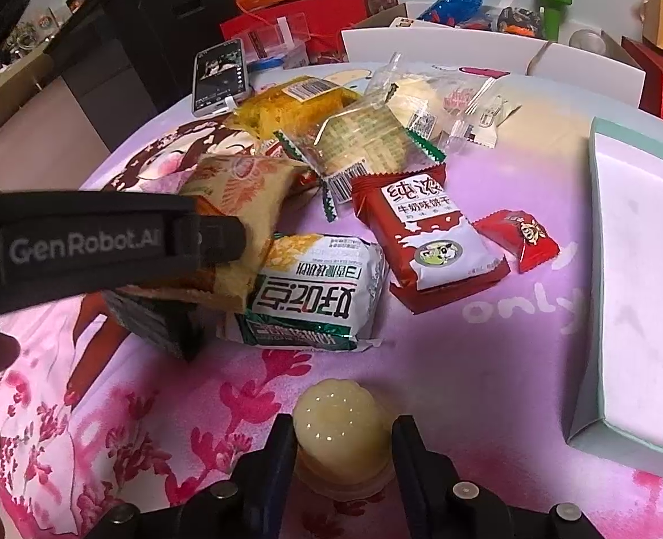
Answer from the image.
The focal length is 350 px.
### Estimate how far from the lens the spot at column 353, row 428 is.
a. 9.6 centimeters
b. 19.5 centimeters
a

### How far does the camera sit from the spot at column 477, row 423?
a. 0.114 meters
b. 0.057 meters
a

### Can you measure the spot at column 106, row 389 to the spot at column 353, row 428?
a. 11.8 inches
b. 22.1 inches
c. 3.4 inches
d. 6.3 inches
d

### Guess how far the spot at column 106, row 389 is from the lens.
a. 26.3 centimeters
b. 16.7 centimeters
b

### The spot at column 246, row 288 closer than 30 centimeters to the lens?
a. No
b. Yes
b

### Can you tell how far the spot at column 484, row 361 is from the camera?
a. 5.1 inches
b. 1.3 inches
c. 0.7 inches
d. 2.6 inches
a

